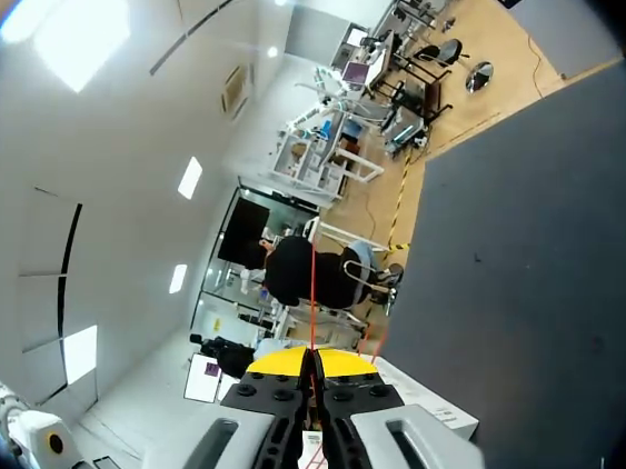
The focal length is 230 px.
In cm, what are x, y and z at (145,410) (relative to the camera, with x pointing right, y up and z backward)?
(-223.6, -227.9, -180.5)

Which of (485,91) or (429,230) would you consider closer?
(429,230)

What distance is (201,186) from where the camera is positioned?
3.924m

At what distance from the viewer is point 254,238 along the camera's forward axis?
2197mm

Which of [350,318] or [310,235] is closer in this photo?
[310,235]

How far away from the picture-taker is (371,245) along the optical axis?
2007mm

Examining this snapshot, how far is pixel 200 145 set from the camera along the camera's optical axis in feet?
10.480

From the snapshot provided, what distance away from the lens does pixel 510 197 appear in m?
0.254

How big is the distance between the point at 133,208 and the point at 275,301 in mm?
1922

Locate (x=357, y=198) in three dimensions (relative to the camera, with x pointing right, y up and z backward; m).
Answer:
(0.697, 0.572, -3.621)

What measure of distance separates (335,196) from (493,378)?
451.1 centimetres

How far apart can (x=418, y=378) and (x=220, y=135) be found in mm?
4412

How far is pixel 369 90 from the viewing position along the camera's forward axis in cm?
179.3

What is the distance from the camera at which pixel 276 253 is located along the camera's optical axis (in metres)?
1.489

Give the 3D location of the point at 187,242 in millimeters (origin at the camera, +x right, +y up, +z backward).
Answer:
(-2493, -139, -4187)

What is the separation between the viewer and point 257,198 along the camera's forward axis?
5.854 m

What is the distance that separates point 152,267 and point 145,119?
2280 millimetres

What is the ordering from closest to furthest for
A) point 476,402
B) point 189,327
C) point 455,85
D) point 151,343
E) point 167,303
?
point 476,402 → point 455,85 → point 151,343 → point 167,303 → point 189,327

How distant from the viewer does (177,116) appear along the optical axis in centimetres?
218.5

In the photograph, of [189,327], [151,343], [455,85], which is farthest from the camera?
[189,327]

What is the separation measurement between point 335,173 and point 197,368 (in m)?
4.179

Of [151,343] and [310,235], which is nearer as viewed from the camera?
[310,235]

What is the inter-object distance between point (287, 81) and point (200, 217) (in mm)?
3726
